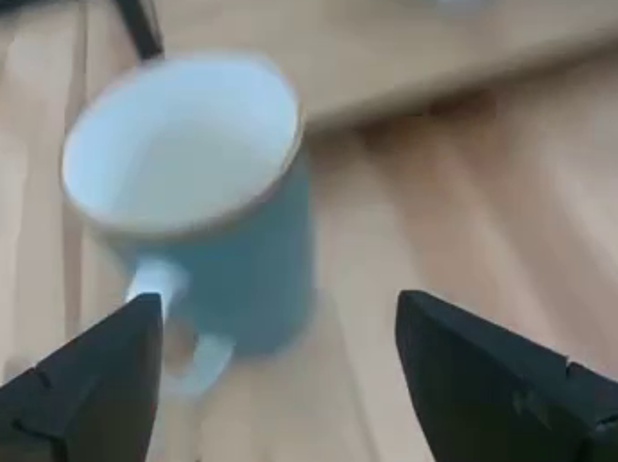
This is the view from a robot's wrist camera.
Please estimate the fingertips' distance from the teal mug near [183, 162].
0.105 m
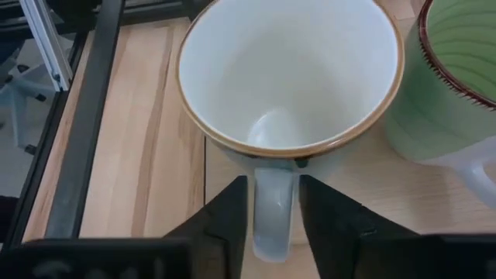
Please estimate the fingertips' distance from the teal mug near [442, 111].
0.086 m
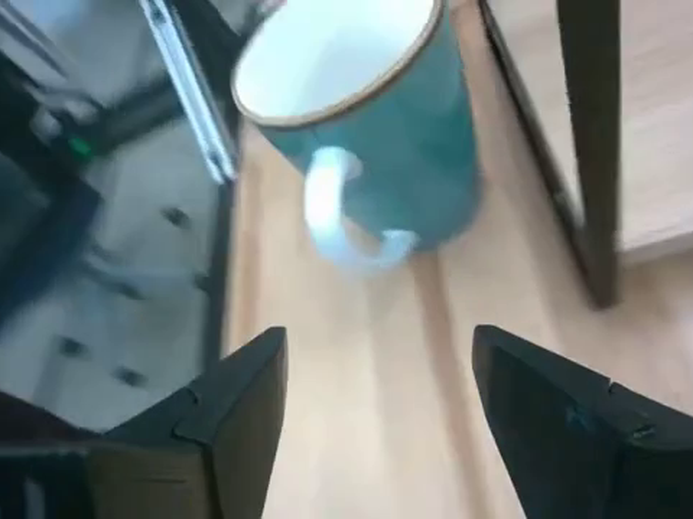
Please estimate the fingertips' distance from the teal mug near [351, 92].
0.097 m
